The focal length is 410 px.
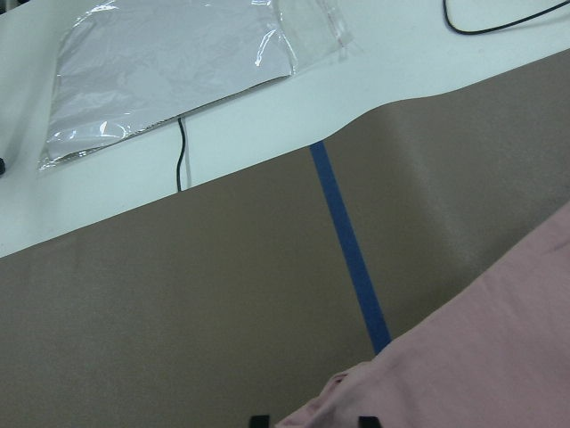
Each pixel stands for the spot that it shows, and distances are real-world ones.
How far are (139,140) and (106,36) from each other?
238 millimetres

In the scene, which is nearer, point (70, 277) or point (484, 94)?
point (484, 94)

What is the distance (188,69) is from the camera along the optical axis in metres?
0.538

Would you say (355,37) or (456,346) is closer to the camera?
(456,346)

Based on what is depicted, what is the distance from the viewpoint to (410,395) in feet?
0.655

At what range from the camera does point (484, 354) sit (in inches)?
7.84

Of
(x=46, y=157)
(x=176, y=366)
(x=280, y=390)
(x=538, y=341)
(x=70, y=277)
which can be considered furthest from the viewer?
(x=46, y=157)

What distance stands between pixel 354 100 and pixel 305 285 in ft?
0.865

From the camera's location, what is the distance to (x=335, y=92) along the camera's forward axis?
1.487 feet

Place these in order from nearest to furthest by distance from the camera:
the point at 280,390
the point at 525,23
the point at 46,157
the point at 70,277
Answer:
the point at 280,390, the point at 70,277, the point at 525,23, the point at 46,157

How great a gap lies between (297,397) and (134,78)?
1.620 ft

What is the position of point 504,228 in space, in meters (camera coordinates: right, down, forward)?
(0.119, 0.007, 0.225)

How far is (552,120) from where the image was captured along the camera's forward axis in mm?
246

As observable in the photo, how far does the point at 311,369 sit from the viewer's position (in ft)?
0.721

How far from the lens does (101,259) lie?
0.977 ft

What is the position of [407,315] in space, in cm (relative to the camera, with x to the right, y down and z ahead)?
(6.4, 5.2, 21.8)

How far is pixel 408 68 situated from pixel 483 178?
240 millimetres

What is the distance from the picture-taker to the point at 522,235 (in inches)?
8.67

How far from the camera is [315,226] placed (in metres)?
0.259

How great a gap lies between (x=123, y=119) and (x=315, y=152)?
34.5 cm

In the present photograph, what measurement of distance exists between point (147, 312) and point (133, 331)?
0.014m

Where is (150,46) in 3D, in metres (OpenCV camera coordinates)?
(-0.190, -0.239, 0.584)
